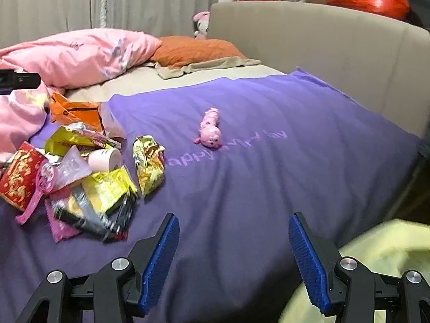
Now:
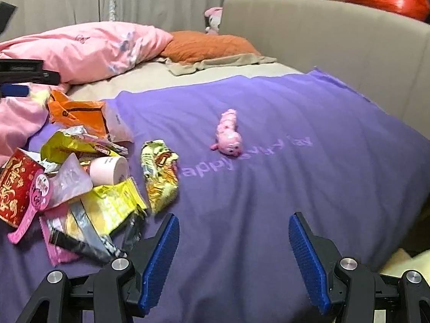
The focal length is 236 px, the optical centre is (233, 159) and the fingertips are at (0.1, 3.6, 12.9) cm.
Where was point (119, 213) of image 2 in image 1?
[113, 195]
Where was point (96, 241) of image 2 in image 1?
[94, 218]
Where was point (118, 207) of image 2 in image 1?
[113, 190]
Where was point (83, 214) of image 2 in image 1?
[83, 195]
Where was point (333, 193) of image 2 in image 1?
[305, 179]
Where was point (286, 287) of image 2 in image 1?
[257, 253]
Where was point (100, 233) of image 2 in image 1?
[97, 211]
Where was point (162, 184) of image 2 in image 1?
[151, 170]
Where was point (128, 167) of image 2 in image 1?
[121, 159]
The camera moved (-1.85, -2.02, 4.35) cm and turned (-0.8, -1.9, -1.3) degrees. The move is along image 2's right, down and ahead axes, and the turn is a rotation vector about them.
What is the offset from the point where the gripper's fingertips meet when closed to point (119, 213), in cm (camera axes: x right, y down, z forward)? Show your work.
Same point in image 1: (113, 195)
Lens distortion: large, but it has little effect on this depth
Without the rotation = (113, 195) rotated by (0.8, 1.9, 1.3) degrees = (122, 188)
Parallax in y = 188 - 213 = -25 px
Pixels from centre = 188 - 159 = 29 px
Depth = (focal length × move down - pixels from centre × move ahead) / parallax = (236 × (-2.02) - 29 × 4.35) / (-25) = (-476.72 - 126.15) / (-25) = -602.87 / (-25) = 24.1 cm
Right of the camera ≈ -13.0 cm
Down from the camera ≈ 6.2 cm
Offset = (right, down, depth) - fingertips = (-13.0, 6.2, 24.1) - (0.1, 3.6, 12.9) = (-13.1, 2.6, 11.2) cm
Between the fingers? no
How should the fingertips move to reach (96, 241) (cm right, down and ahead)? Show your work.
Same point in image 1: (94, 218)
Lens distortion: too large to triangulate
Depth ≈ 19.7 cm
Right of the camera ≈ -13.7 cm
Down from the camera ≈ 8.3 cm
Offset = (right, down, depth) - fingertips = (-13.7, 8.3, 19.7) - (0.1, 3.6, 12.9) = (-13.8, 4.7, 6.8) cm
Between the fingers? no
